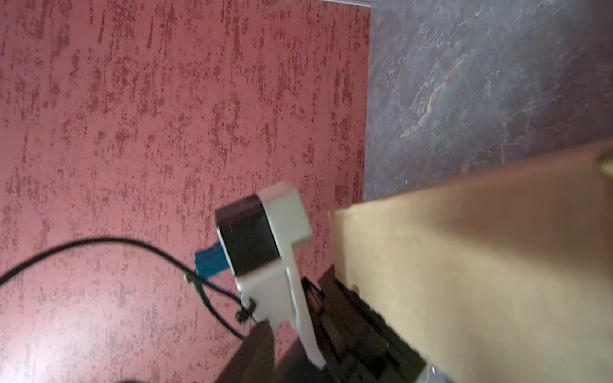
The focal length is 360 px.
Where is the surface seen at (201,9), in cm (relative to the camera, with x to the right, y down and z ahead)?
(-21.5, -35.6, 74.3)

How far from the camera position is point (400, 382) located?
19.7 cm

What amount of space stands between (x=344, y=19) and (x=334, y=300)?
0.69 m

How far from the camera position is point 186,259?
0.78 meters

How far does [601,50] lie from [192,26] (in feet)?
2.41

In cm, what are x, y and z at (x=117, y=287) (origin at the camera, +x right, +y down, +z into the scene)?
(-34.8, 16.2, 77.1)

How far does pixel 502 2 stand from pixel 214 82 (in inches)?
23.70

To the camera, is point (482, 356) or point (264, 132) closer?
point (482, 356)

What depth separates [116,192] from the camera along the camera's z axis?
2.482 feet

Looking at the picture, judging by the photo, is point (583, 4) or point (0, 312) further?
point (0, 312)

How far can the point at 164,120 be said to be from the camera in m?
0.75

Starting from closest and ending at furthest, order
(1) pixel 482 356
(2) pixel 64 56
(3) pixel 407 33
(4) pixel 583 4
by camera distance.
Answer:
(1) pixel 482 356
(4) pixel 583 4
(3) pixel 407 33
(2) pixel 64 56

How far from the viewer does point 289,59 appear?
0.77 metres

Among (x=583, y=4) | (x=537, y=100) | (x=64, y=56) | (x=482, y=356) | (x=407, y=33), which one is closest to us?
(x=482, y=356)

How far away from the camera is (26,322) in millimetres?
763

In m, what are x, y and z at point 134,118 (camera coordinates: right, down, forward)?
(-0.332, -0.140, 0.748)

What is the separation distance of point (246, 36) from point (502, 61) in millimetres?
597

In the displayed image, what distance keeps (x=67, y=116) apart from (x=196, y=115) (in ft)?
0.75

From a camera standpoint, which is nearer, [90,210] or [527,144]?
[527,144]

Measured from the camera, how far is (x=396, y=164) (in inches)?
21.28

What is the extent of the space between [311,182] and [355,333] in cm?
59.5

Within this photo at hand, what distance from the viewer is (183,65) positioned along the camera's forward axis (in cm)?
74.8

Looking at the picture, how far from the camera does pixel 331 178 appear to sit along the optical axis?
79.0cm
